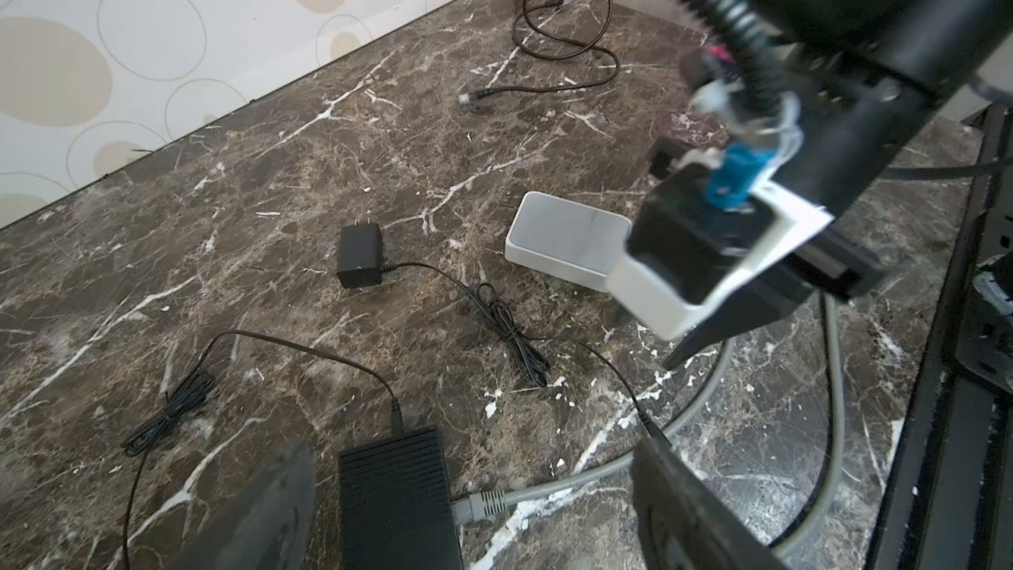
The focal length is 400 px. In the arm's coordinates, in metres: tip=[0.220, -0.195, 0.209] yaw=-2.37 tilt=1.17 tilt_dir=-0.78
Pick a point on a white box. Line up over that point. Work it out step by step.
White box: at (568, 240)
Spot straight below the gripper: (484, 546)
Offset right in the image ~ 0.082 m
Offset up in the image ~ 0.203 m
Image right, in the arm's axes = (cos(yaw), sin(yaw)) = (cos(-2.37), sin(-2.37)) = (-0.717, -0.697)
Image up, in the arm's axes = (-sin(yaw), cos(yaw)) = (0.697, -0.717)
Move = offset right * image right + offset up * image up = 0.082 * (-0.717, -0.697) + 0.203 * (0.697, -0.717) = (0.083, -0.203) m
Goal = tip + move = (0.220, -0.195) + (0.083, -0.203) = (0.303, -0.398) m
Length of the move = sqrt(0.083**2 + (-0.203)**2) = 0.219 m
Lined up before moving (within 0.02 m)? 0.219 >= 0.02, so no
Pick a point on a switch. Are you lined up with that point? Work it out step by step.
Switch: at (396, 507)
Spot straight below the gripper: (484, 546)
Offset right in the image ~ -0.051 m
Offset up in the image ~ 0.016 m
Image right, in the arm's axes = (cos(yaw), sin(yaw)) = (cos(-2.37), sin(-2.37)) = (-0.717, -0.697)
Image up, in the arm's axes = (-sin(yaw), cos(yaw)) = (0.697, -0.717)
Move = offset right * image right + offset up * image up = -0.051 * (-0.717, -0.697) + 0.016 * (0.697, -0.717) = (0.048, 0.024) m
Goal = tip + move = (0.220, -0.195) + (0.048, 0.024) = (0.268, -0.171) m
Length of the move = sqrt(0.048**2 + 0.024**2) = 0.054 m
Lined up (within 0.02 m)? 0.054 >= 0.02, so no
